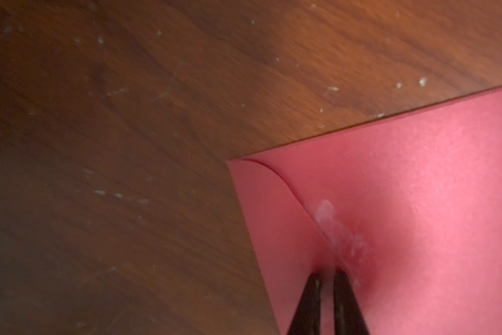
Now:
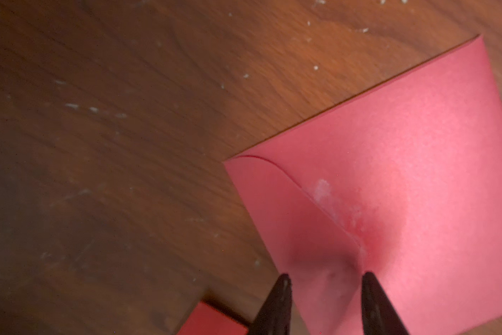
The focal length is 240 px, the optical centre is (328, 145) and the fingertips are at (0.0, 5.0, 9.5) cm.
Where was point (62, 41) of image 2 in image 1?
[88, 135]
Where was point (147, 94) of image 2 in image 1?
[166, 182]
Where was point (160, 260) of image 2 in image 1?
[182, 333]
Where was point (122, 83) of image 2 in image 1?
[143, 172]
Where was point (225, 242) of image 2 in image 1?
[243, 319]
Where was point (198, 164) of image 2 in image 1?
[216, 246]
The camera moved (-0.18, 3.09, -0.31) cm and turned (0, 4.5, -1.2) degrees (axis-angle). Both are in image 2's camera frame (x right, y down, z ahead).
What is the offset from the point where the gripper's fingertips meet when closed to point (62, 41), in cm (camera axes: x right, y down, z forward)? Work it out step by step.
Match in image 1: (88, 135)
Lens distortion: small
With the camera's turn undone = (88, 135) rotated by (0, -4.5, 1.2) degrees = (47, 128)
Shift in y = 128 - 41 = 87 px
Pixels from centre = 128 - 145 = -17 px
Depth = (focal length · move down - pixels from centre · move ahead) / shift = (240 · 3.09 - (-17) · (-0.31)) / 87 = (741.6 - 5.27) / 87 = 736.33 / 87 = 8.5 cm
Right of the camera ≈ -9.4 cm
Down from the camera ≈ -3.5 cm
Offset = (right, down, depth) - fingertips = (-9.4, -3.5, 8.5) - (0.0, 5.0, 9.5) = (-9.4, -8.5, -1.0) cm
Between the fingers? no
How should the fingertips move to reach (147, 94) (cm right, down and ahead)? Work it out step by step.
Match in image 1: (166, 182)
Lens distortion: small
With the camera's turn undone = (166, 182) rotated by (0, -4.5, 1.2) degrees = (136, 180)
Shift in y = 180 - 94 = 86 px
Pixels from centre = 180 - 145 = 35 px
Depth = (focal length · move down - pixels from centre · move ahead) / shift = (240 · 3.09 - 35 · (-0.31)) / 86 = (741.6 - (-10.85)) / 86 = 752.45 / 86 = 8.7 cm
Right of the camera ≈ -6.6 cm
Down from the camera ≈ -1.7 cm
Offset = (right, down, depth) - fingertips = (-6.6, -1.7, 8.7) - (0.0, 5.0, 9.5) = (-6.6, -6.7, -0.8) cm
Between the fingers? no
